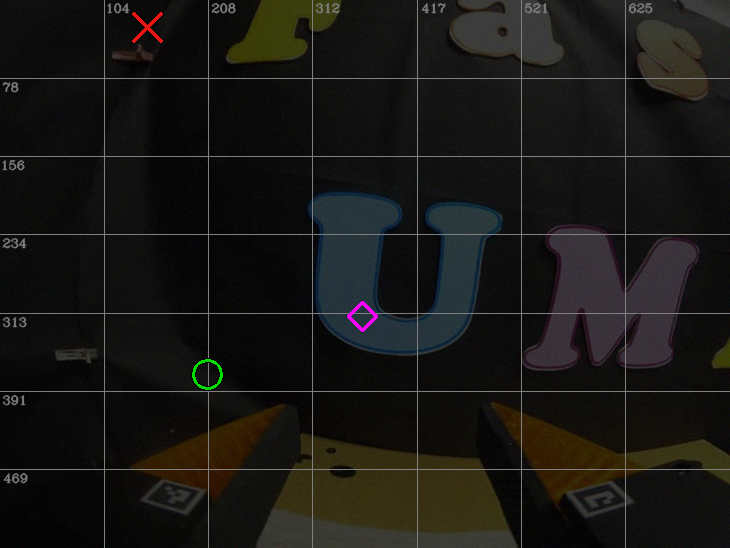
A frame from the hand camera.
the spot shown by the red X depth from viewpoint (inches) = 29.1
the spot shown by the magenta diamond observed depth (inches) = 26.2
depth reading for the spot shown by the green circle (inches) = 31.2
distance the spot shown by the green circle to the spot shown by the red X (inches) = 44.0
